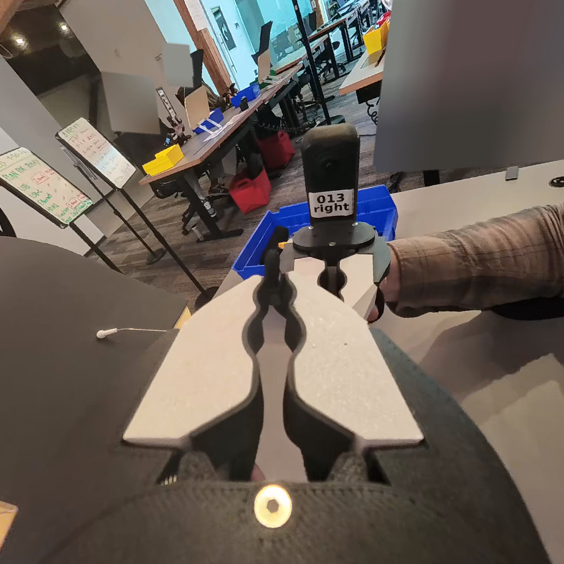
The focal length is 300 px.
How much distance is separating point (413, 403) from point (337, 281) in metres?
0.166

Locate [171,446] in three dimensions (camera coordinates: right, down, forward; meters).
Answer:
(-0.023, 0.035, 0.059)

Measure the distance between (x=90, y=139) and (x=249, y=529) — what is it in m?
1.876

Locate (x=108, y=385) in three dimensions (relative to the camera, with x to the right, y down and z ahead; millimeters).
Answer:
(-210, 126, 344)

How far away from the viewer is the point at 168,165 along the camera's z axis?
7.896ft

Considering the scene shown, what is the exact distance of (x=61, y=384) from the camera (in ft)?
1.083

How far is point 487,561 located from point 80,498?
6.7cm

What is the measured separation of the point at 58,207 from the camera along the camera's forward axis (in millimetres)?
1253

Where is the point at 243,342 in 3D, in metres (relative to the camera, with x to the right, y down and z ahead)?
(-0.012, 0.018, 0.087)

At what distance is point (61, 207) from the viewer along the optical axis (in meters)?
1.262

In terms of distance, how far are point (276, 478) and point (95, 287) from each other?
366mm

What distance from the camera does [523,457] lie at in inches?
11.71

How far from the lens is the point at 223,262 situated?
8.147 feet

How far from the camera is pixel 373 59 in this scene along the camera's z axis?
5.863ft

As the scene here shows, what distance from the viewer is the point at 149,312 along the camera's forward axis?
42.5cm

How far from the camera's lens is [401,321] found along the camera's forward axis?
48.0 cm

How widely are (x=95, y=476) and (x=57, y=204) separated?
1.552 meters
